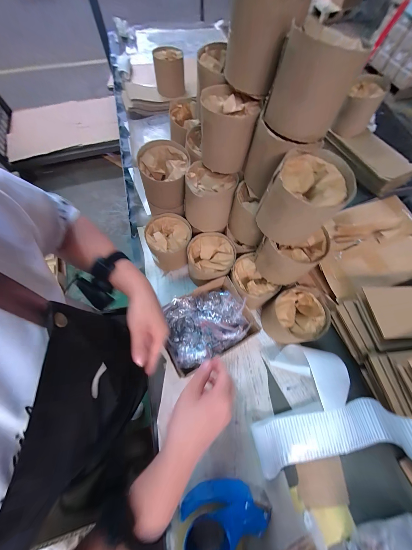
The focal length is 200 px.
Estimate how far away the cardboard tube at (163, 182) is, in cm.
50.8
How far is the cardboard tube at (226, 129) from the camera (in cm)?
43.5
